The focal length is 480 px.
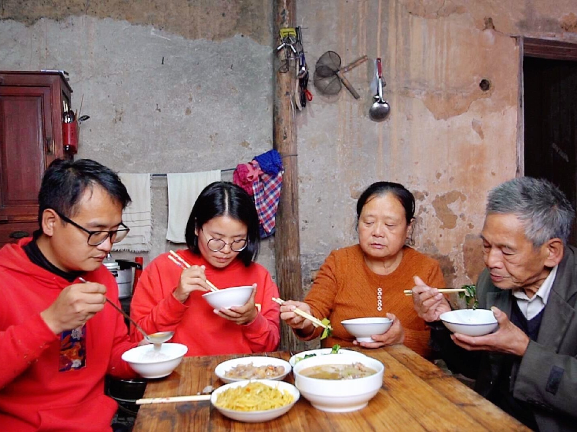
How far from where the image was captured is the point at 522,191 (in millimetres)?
1817

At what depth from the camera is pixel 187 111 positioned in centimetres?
426

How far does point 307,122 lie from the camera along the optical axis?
170 inches

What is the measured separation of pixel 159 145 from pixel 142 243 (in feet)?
2.83

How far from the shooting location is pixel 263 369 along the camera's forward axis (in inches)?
66.8

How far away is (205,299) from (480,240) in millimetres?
3426

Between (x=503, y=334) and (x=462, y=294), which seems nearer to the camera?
(x=503, y=334)

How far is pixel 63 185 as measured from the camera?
167 centimetres

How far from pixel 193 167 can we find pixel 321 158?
1.14 m

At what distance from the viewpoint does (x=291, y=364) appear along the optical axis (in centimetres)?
177

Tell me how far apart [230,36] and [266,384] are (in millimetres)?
3578

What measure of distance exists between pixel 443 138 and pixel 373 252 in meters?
2.52

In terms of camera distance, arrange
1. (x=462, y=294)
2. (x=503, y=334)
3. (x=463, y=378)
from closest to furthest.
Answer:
(x=503, y=334) → (x=462, y=294) → (x=463, y=378)

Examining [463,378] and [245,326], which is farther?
[463,378]

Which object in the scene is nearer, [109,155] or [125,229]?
[125,229]

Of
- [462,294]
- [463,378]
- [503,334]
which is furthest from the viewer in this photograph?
[463,378]

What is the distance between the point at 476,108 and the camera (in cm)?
471

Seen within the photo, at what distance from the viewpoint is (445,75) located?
15.1 ft

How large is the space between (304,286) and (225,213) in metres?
2.15

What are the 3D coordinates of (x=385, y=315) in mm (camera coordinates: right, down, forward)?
(502, 519, 2488)

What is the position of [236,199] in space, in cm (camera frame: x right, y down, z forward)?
(-25, -8, 234)

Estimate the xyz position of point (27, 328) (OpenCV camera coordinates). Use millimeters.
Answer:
(-756, 325, 1413)

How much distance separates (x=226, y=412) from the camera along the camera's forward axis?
132 cm
